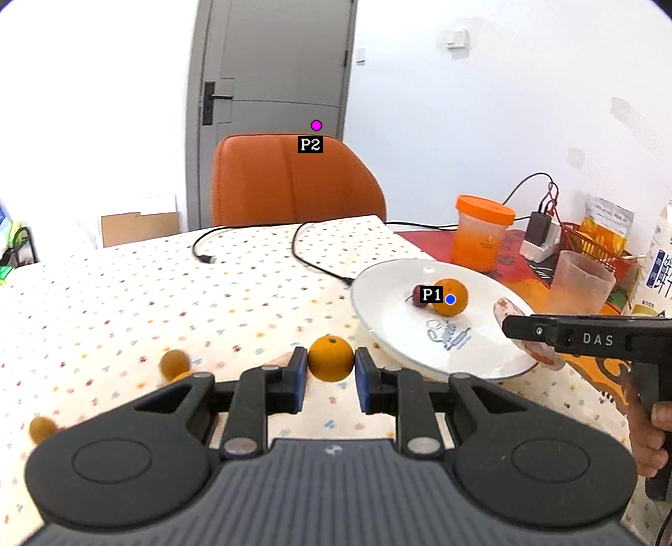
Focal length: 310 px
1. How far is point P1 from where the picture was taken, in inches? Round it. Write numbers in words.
Thirteen inches.
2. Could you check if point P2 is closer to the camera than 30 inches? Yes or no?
No.
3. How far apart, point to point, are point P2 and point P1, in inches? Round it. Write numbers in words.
Sixty-three inches.
